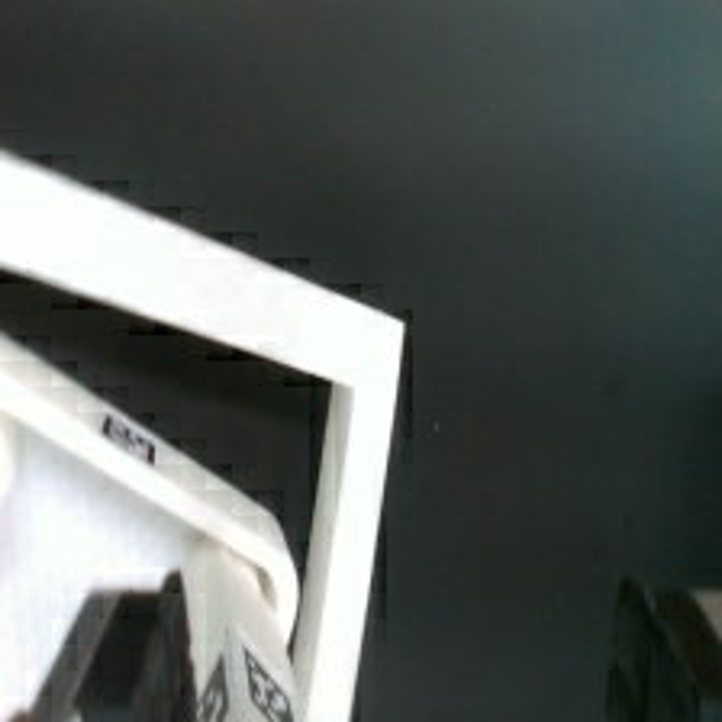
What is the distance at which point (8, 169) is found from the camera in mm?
170

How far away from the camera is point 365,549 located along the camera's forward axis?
0.744 feet

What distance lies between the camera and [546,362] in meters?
0.289

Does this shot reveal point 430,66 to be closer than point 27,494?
No

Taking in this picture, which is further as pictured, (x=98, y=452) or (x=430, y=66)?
(x=430, y=66)

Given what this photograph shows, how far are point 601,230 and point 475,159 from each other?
8.6cm

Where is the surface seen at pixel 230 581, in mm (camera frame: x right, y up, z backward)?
(-52, -49, -196)

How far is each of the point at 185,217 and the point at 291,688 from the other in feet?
0.388

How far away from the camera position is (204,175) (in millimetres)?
219

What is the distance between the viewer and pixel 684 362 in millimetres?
325

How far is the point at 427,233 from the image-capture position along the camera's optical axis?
0.843 feet

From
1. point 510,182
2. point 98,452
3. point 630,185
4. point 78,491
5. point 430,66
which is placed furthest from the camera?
point 630,185

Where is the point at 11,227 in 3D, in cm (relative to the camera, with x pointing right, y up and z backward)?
(-12.0, 2.4, -17.3)

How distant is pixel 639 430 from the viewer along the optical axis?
1.039ft

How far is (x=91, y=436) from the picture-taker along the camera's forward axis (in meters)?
0.188

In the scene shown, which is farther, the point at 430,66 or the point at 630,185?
the point at 630,185

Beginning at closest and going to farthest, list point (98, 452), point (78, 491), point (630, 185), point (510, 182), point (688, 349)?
point (98, 452) < point (78, 491) < point (510, 182) < point (630, 185) < point (688, 349)

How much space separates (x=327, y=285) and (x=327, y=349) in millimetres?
32

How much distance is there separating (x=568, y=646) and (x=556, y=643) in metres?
0.010

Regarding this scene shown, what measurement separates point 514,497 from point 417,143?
0.125 meters

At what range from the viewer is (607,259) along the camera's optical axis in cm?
29.7

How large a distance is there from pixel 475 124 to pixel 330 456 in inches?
4.75

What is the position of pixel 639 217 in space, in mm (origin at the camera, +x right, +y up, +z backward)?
(162, 46, -303)
